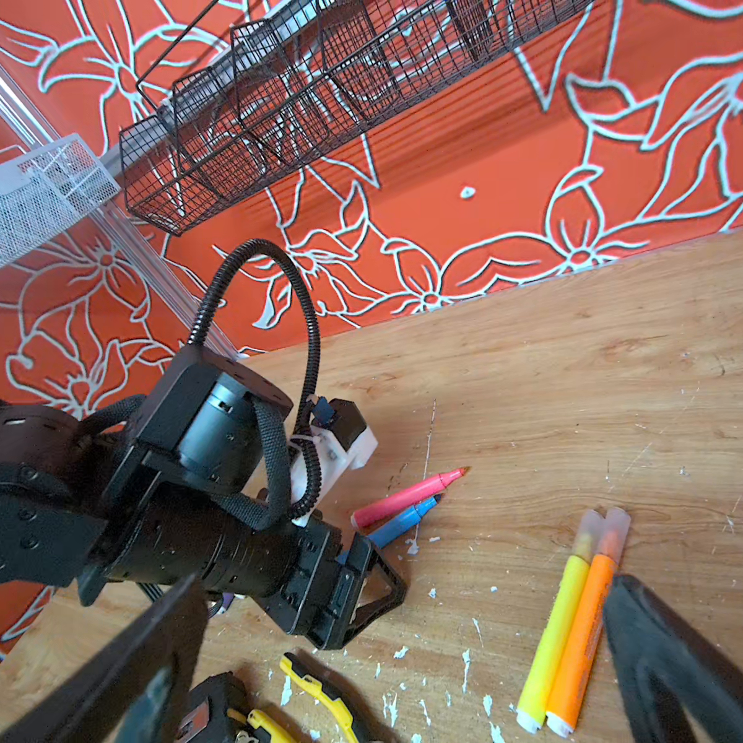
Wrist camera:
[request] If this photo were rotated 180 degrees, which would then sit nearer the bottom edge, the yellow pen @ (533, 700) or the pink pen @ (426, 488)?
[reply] the pink pen
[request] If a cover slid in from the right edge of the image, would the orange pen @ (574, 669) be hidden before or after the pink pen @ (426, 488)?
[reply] before
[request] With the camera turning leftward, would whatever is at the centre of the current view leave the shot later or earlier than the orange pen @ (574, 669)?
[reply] later
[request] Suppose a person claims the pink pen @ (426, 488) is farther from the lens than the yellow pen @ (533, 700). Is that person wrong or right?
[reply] right
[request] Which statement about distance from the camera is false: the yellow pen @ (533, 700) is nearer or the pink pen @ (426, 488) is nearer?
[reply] the pink pen is nearer
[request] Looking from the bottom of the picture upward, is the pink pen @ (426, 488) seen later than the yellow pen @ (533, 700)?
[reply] yes
